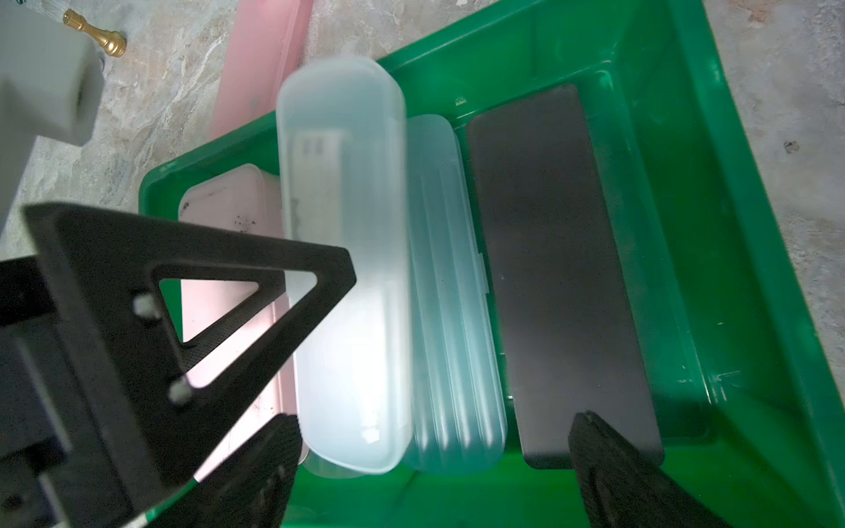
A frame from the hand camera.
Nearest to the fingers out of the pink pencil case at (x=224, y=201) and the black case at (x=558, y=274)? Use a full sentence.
Measured against the pink pencil case at (x=224, y=201) and the black case at (x=558, y=274), the gripper tips sit closer to the black case.
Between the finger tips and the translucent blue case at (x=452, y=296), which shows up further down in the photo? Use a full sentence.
In the photo, the finger tips appear further down.
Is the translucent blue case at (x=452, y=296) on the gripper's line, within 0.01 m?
No
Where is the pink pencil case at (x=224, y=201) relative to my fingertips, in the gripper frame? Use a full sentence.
The gripper should go 0.145 m to the left, 0.030 m up and 0.144 m forward.
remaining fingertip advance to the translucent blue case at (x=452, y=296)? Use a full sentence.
Along where the gripper points, the separation between its tips and the translucent blue case at (x=452, y=296) is 0.096 m.
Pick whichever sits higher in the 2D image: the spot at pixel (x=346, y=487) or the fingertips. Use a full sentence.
In the 2D image, the fingertips appear higher than the spot at pixel (x=346, y=487).
